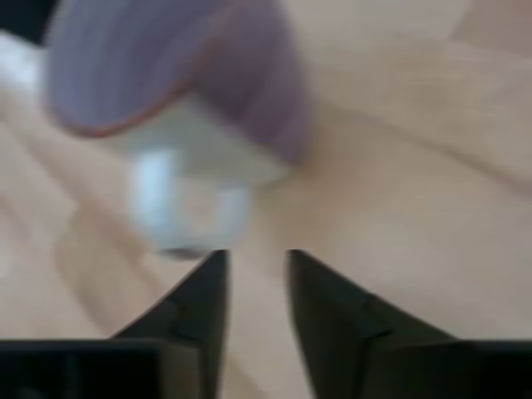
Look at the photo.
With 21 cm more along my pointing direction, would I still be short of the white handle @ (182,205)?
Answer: no
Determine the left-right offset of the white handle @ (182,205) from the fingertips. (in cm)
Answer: It's 3.9 cm to the left.
